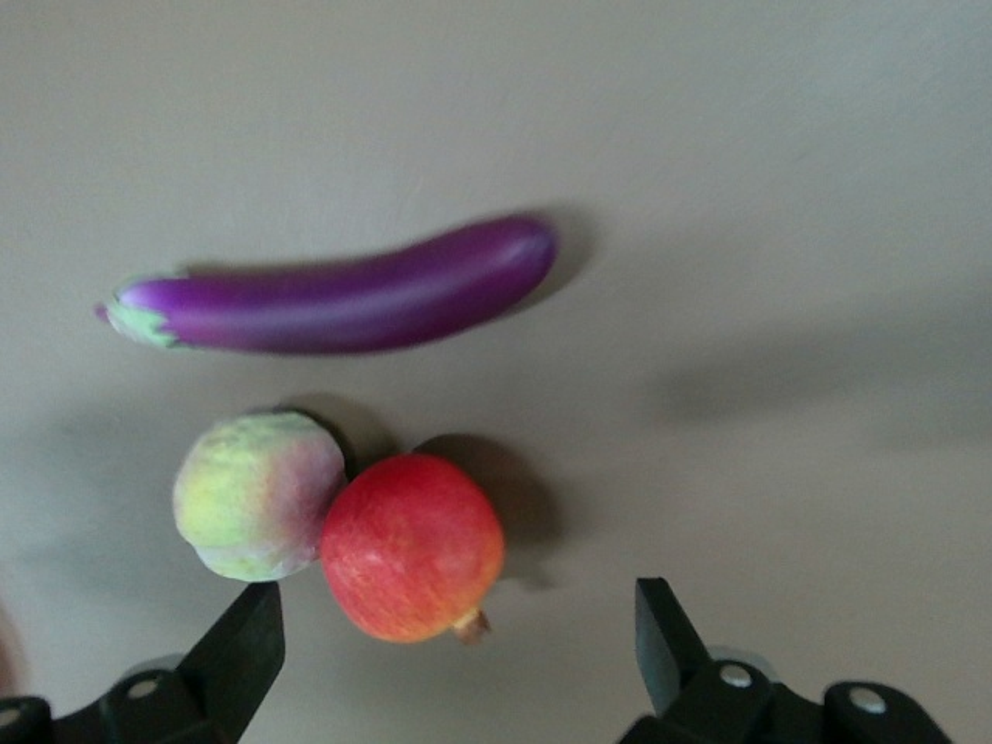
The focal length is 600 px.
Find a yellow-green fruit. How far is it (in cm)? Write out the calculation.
Pixel: (259, 481)
Endpoints: (224, 576), (286, 412)
Apparent size = √((286 − 224)² + (576 − 412)²) = 175 px
Physical size ≈ 7.4 cm
Depth = focal length × physical size ÷ apparent size = 600 × 7.4 ÷ 175 = 25.4 cm
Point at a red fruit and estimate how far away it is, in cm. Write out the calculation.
Pixel: (411, 541)
Endpoints: (409, 641), (413, 455)
Apparent size = √((413 − 409)² + (641 − 455)²) = 186 px
Physical size ≈ 7.4 cm
Depth = focal length × physical size ÷ apparent size = 600 × 7.4 ÷ 186 = 23.9 cm
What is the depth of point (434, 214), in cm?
24.8
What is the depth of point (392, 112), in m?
0.239
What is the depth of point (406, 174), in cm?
24.6
